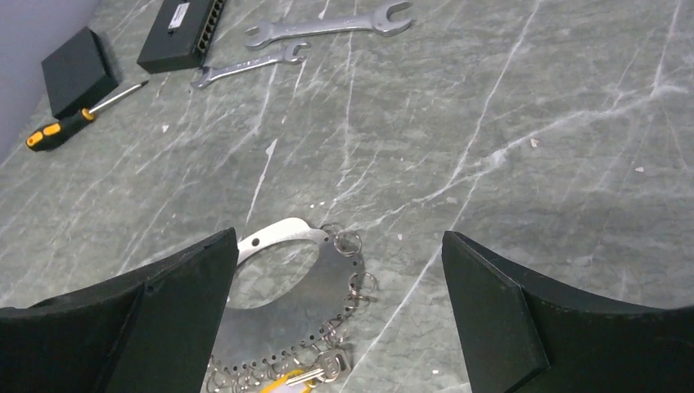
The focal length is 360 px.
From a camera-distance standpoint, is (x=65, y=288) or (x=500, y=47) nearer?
(x=500, y=47)

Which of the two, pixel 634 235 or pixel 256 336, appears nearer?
pixel 634 235

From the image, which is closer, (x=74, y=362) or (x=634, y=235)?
(x=74, y=362)

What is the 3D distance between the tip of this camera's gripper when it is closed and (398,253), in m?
0.164

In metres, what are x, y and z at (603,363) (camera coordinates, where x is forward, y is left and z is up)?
(0.057, -0.041, -0.027)

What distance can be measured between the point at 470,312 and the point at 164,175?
0.423m

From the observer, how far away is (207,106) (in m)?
0.455

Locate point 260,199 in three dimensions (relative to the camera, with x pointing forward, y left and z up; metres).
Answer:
(0.372, 0.097, -0.005)

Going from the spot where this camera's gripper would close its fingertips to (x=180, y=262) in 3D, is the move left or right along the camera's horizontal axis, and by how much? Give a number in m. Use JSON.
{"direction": "left", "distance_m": 0.046}

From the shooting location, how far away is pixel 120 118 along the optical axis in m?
0.506

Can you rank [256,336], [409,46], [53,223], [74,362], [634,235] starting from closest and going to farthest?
[74,362]
[634,235]
[256,336]
[409,46]
[53,223]

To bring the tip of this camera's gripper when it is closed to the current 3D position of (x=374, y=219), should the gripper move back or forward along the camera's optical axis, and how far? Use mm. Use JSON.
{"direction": "forward", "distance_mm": 174}

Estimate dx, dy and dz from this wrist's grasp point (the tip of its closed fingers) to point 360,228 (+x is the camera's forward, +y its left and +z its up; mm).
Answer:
(175, -12, -12)

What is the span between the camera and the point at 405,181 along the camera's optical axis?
12.90 inches

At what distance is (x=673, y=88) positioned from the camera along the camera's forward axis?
283 millimetres

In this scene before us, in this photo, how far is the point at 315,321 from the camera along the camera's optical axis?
0.302 meters

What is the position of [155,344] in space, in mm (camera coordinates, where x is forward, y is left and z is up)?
(87, 49, -37)

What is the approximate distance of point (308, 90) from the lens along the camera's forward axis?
1.341 ft

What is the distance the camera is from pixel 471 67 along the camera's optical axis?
1.151 feet

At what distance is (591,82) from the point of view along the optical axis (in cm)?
30.7

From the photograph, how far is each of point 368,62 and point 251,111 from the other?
0.150m

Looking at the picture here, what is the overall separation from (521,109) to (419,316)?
0.666 ft

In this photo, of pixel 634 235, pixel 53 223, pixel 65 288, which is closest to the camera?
pixel 634 235

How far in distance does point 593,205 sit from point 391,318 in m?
0.179

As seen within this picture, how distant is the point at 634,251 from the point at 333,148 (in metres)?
0.265

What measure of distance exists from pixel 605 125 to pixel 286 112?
31.0 cm

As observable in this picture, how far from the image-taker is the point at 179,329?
0.099m
